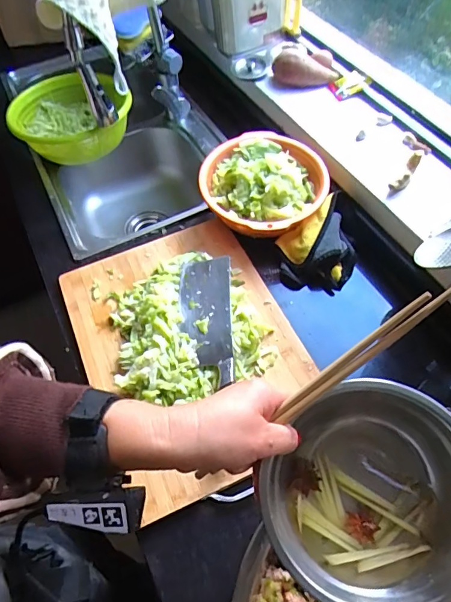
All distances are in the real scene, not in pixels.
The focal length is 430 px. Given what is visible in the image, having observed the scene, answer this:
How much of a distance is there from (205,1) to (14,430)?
3.235 feet

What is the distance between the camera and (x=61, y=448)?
29.5 cm

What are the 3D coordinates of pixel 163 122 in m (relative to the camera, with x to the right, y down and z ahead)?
(-0.147, -0.425, 1.016)

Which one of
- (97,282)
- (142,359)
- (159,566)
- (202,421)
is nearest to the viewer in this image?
(202,421)

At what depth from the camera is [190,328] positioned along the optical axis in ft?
2.072

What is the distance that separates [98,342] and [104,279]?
0.116 metres

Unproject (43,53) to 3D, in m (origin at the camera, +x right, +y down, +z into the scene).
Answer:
(-0.505, -0.685, 1.183)

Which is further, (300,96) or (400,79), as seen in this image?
(400,79)

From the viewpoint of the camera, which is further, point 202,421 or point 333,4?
point 333,4

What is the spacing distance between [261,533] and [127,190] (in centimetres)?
85.1

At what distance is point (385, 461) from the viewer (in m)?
0.386

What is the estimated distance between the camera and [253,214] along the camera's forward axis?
2.309 feet

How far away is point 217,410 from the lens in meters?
0.315

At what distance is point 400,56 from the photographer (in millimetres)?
1108

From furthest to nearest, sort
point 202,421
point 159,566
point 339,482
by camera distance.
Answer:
point 159,566, point 339,482, point 202,421

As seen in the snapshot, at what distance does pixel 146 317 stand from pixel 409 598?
1.485 feet

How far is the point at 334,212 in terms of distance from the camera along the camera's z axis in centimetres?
71.3

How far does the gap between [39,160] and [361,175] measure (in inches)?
26.51

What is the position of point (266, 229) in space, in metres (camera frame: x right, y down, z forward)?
(0.067, -0.116, 0.689)

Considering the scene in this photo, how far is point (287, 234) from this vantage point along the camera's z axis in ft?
2.408

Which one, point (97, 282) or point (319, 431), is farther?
point (97, 282)

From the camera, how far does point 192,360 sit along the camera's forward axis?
59.9 centimetres

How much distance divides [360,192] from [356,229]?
0.211 ft
